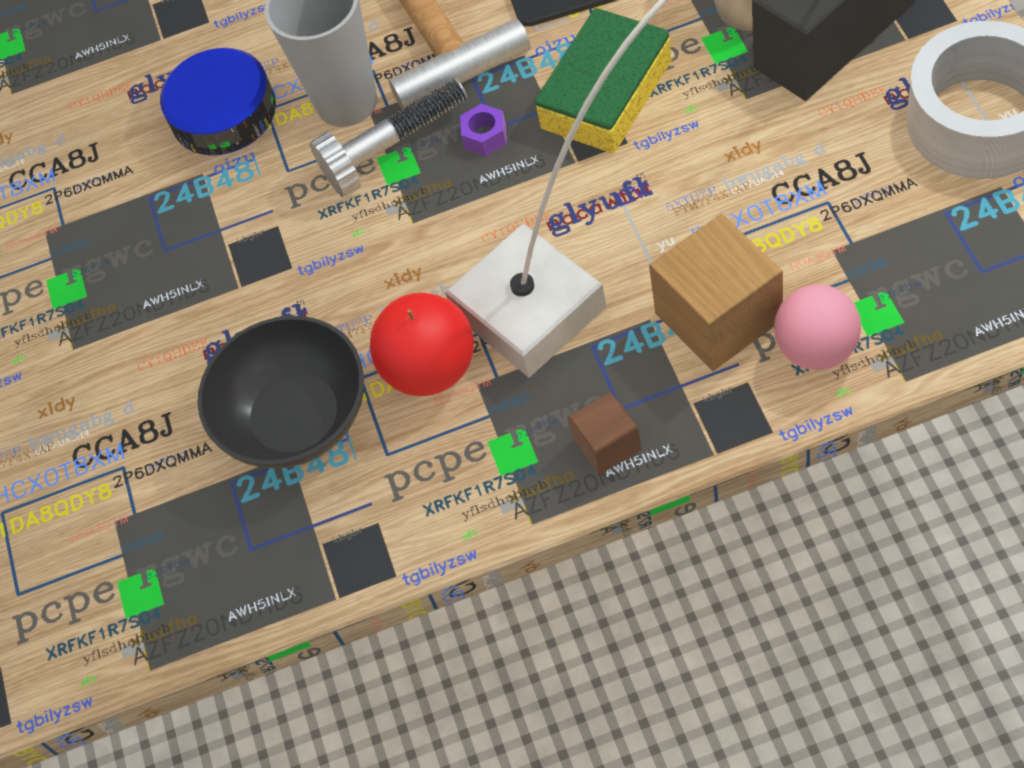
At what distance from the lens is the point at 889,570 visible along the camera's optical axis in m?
1.76

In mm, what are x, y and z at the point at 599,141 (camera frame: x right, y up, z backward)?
(65, 179, -1214)

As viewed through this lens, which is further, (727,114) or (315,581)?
(727,114)

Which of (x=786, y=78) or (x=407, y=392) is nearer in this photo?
(x=407, y=392)

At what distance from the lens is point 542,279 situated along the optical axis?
3.722 ft

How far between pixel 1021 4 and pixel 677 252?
48.13 inches

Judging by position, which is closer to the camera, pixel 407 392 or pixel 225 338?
pixel 407 392

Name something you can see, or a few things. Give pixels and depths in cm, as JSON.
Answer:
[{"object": "sponge", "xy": [618, 87], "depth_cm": 120.7}, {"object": "cup", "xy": [327, 55], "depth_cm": 118.9}]

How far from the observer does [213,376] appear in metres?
1.14

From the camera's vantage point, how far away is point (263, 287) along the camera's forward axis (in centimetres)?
120.7

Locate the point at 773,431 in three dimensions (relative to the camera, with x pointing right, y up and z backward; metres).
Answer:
(0.173, -0.031, -1.088)

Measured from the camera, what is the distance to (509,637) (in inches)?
70.26

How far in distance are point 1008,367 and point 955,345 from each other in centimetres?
3.7

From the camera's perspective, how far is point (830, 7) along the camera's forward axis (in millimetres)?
1160

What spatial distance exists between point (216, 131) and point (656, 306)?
1.213 feet

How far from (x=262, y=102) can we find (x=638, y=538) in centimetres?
75.8

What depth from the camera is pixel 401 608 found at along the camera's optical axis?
3.514 feet

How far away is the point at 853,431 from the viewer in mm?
1081
